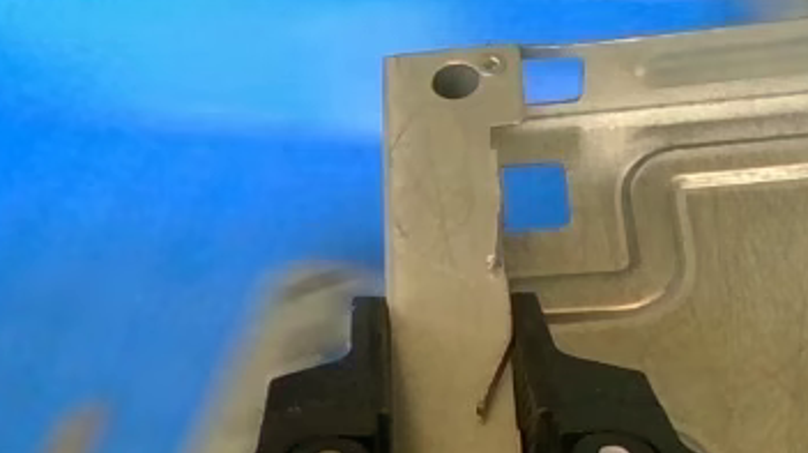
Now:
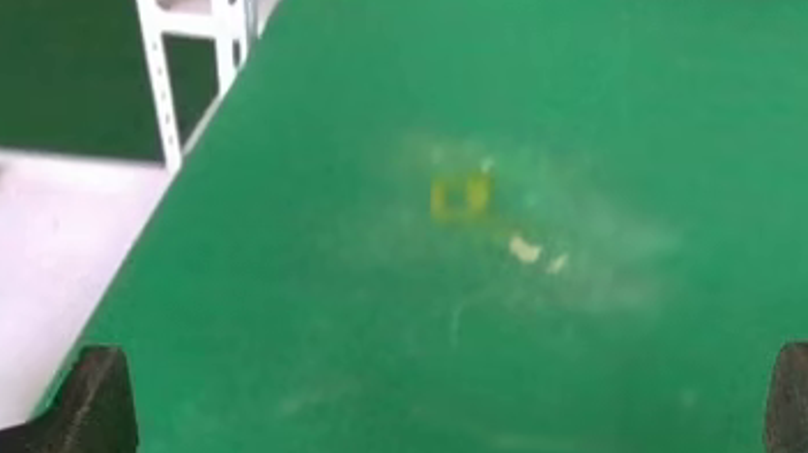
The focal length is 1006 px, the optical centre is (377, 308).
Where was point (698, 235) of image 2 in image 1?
out of view
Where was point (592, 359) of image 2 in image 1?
out of view
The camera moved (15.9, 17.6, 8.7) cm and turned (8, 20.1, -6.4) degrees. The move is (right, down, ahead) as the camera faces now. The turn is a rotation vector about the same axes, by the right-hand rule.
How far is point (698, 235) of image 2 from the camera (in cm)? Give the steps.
Same point in image 1: out of view, so can't triangulate
Estimated depth ≈ 53.6 cm
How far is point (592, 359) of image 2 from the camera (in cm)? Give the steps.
Same point in image 1: out of view, so can't triangulate
Estimated depth ≈ 46.6 cm
